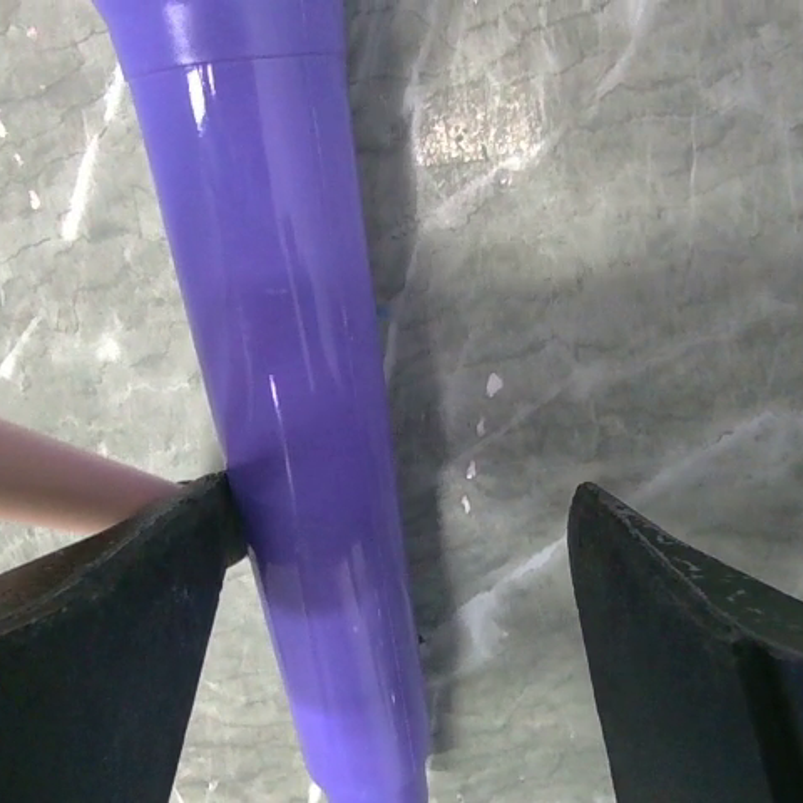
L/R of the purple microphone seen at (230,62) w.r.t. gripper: Left.
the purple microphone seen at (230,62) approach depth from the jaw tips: 2.9 cm.
